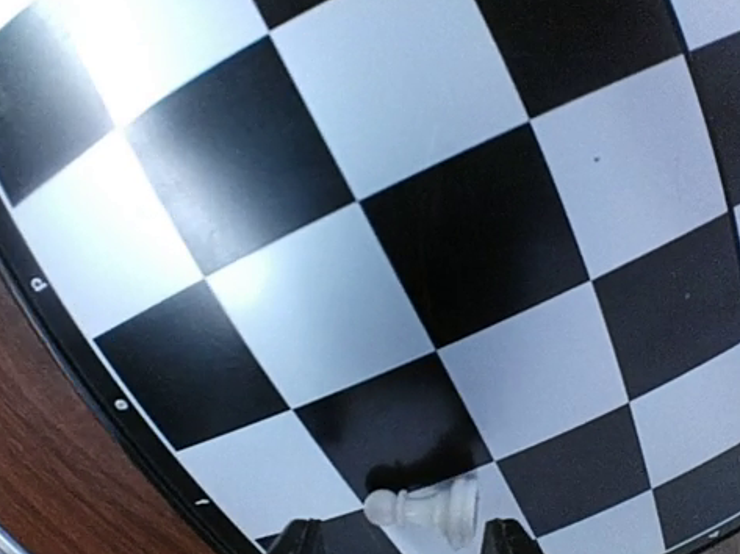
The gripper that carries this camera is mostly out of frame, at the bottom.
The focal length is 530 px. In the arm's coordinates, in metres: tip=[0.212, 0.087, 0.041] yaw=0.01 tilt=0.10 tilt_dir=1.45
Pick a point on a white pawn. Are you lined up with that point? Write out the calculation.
White pawn: at (443, 509)
Going straight down, the gripper lands at: (401, 489)
Gap right in the picture: about 0.009 m
Gap up in the picture: about -0.002 m
Picture right, in the arm's axes = (cos(yaw), sin(yaw)) = (cos(0.01), sin(0.01)) = (1.000, 0.010)
Picture up, in the arm's axes = (-sin(yaw), cos(yaw)) = (-0.010, 1.000)
Move = gap right * picture right + gap up * picture up = 0.009 * (1.000, 0.010) + (-0.002) * (-0.010, 1.000) = (0.009, -0.002) m
New position = tip + move = (0.212, 0.087) + (0.009, -0.002) = (0.221, 0.085) m
Distance to move = sqrt(0.009^2 + (-0.002)^2) = 0.009 m
Lined up (within 0.02 m)? 0.009 < 0.02, so yes
